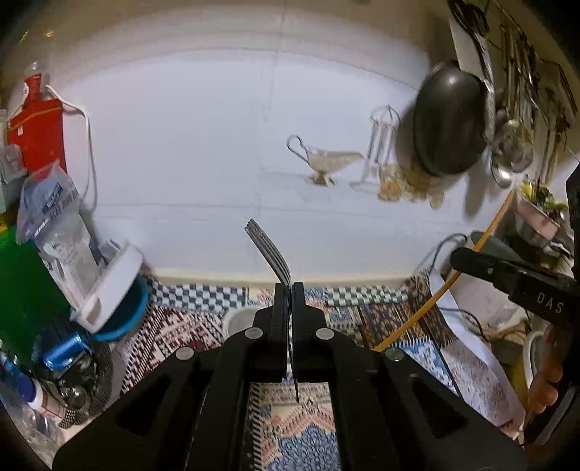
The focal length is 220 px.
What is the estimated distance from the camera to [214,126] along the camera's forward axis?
296 mm

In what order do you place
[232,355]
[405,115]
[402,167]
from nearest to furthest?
[232,355] < [405,115] < [402,167]

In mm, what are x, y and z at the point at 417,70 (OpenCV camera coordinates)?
(225, -290, 268)

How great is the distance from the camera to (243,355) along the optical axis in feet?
0.215

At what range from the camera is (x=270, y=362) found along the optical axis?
2.68 inches

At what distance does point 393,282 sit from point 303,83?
49.0cm

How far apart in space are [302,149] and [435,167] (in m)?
0.244

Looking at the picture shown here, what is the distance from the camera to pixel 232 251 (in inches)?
16.64

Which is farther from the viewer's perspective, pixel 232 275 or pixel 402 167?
pixel 232 275

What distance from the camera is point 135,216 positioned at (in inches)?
13.82

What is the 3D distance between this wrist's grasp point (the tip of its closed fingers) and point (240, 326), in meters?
0.227

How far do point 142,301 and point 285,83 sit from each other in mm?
439

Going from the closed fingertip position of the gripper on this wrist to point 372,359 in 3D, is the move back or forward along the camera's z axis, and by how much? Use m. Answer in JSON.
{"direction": "back", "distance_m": 0.067}

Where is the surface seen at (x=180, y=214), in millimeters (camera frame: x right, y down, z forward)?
(-198, -34, 366)

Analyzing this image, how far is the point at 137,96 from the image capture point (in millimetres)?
241

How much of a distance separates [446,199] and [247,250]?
46.1cm

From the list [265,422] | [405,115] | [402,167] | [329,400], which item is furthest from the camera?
[402,167]

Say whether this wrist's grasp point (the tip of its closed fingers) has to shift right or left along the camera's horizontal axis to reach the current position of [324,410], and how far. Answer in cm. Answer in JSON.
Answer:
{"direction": "right", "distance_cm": 5.4}

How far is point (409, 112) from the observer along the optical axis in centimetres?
31.4

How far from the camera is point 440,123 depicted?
0.258 meters

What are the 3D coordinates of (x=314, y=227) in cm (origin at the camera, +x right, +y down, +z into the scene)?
(4.4, -1.2, 41.8)

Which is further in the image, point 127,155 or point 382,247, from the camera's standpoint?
point 382,247

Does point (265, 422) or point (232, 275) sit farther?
point (232, 275)

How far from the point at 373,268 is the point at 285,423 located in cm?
38.5

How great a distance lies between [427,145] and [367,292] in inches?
14.07

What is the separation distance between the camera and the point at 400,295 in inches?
19.81

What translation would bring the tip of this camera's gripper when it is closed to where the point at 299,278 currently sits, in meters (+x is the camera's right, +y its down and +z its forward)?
(0.020, 0.063, 0.351)
